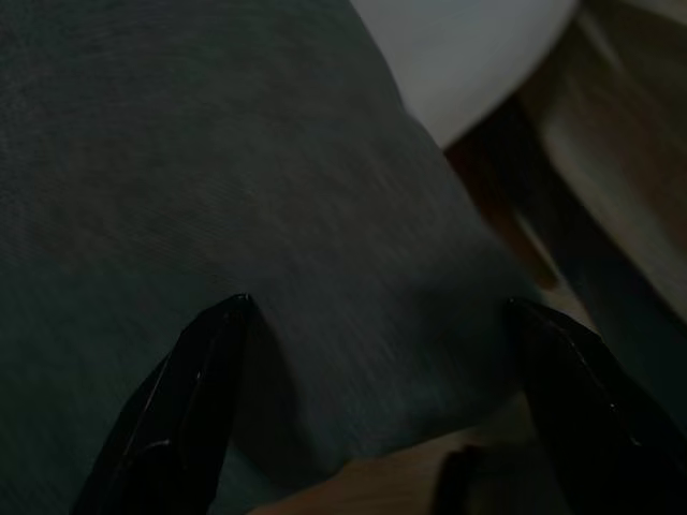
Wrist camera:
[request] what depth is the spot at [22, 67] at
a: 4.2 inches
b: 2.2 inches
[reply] a
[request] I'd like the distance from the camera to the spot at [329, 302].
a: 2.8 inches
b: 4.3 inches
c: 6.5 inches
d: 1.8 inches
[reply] b
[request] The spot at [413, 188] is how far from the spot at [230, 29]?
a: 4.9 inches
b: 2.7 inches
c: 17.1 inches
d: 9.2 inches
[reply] b
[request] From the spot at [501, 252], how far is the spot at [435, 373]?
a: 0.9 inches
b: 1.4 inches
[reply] b
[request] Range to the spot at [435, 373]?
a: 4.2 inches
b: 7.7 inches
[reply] a
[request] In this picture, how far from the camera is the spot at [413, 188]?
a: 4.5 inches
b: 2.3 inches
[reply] a
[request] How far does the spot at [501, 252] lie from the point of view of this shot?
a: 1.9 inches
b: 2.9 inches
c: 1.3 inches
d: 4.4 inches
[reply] d
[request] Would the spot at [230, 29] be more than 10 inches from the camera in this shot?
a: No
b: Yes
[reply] a
